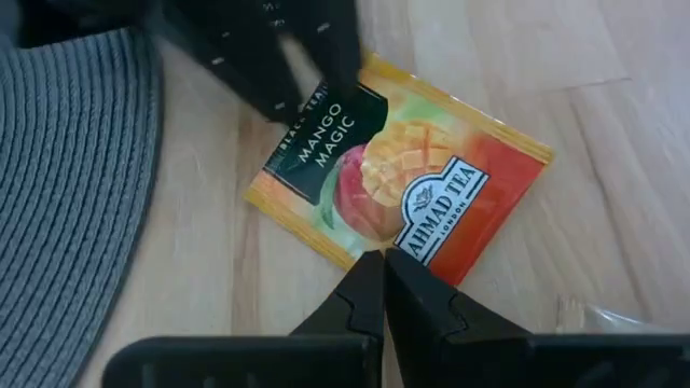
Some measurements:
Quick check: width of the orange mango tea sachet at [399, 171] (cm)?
Somewhere near 6.9 cm.

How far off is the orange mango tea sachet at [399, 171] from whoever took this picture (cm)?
9.9 cm, roughly.

